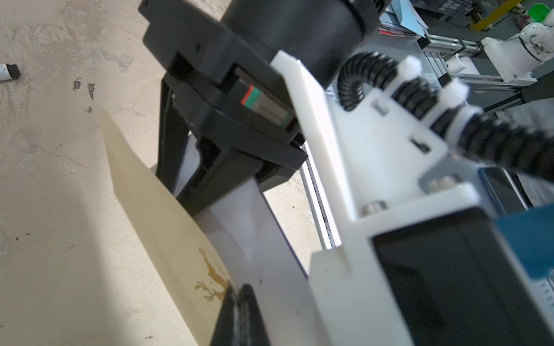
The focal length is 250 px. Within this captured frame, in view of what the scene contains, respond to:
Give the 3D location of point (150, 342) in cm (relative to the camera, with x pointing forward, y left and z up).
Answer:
(25.4, 12.9, -15.9)

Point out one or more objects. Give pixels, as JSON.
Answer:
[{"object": "flat tan paper envelope", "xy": [157, 214]}, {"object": "thin pale-lilac letter sheet", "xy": [244, 235]}]

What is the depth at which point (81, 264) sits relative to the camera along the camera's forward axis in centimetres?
24.0

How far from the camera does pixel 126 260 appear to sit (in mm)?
260

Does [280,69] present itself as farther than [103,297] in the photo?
No

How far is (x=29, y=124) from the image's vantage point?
0.244m

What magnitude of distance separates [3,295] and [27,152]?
13.0cm

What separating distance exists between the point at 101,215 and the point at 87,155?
0.221ft

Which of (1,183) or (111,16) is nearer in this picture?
(1,183)

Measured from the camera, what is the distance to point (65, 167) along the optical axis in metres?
0.252

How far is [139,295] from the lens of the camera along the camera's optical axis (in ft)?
0.850

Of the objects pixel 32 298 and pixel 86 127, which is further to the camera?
pixel 86 127

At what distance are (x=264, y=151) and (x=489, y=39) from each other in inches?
38.63

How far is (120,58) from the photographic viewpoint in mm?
315

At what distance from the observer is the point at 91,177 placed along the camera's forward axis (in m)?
0.262

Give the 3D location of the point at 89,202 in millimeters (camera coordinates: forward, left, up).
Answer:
(256, 207, -30)

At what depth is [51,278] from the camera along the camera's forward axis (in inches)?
8.86

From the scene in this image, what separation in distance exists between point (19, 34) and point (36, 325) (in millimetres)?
312
